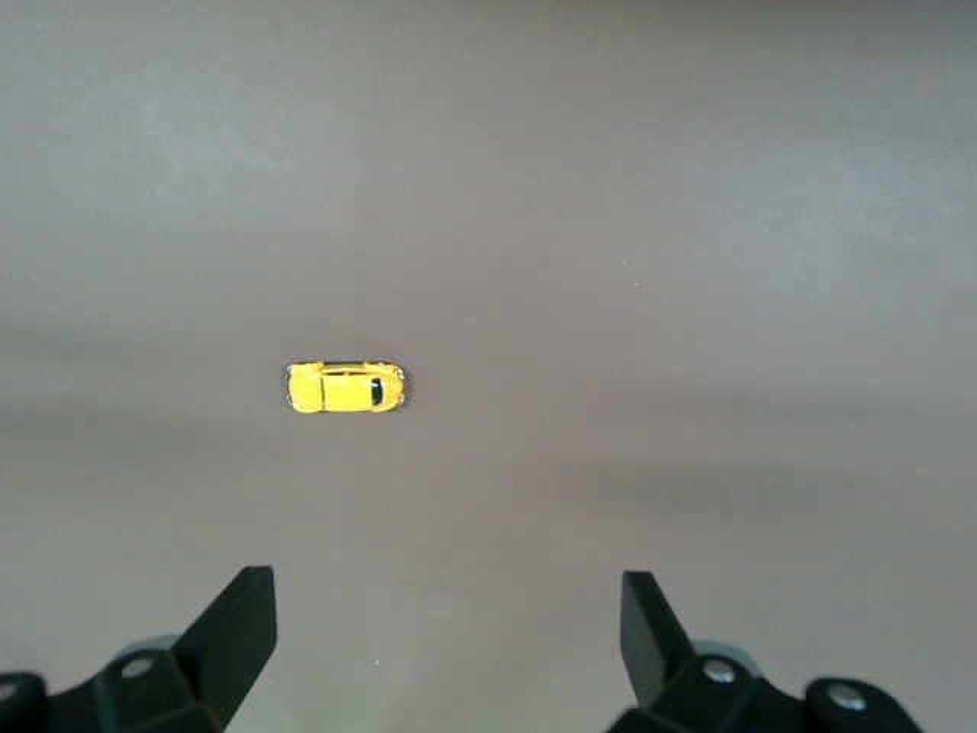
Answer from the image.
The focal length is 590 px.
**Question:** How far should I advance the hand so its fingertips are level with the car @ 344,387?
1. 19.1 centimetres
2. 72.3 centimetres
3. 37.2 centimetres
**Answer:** 3

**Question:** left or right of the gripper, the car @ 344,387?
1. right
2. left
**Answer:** 2

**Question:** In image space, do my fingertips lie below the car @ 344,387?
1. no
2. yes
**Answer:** 2

